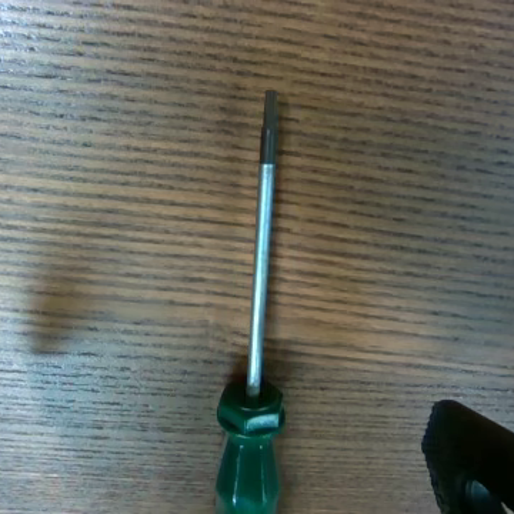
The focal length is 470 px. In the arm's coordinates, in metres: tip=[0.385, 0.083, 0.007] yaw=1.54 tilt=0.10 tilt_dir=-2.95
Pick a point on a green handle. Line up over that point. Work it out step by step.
Green handle: at (250, 460)
Where the gripper would land: (209, 367)
Error right in the picture ≈ 0.010 m
Error up in the picture ≈ -0.016 m
Picture right, in the arm's axes = (cos(yaw), sin(yaw)) = (cos(1.54), sin(1.54)) = (0.031, 1.000)
Picture up, in the arm's axes = (-sin(yaw), cos(yaw)) = (-1.000, 0.031)
Move = error right · picture right + error up · picture up = 0.010 · (0.031, 1.000) + (-0.016) · (-1.000, 0.031) = (0.016, 0.010) m
New position = tip + move = (0.385, 0.083) + (0.016, 0.010) = (0.401, 0.093) m
Distance to move = √(0.016² + 0.010²) = 0.019 m
Lined up to begin with (within 0.02 m)? 0.019 < 0.02, so yes
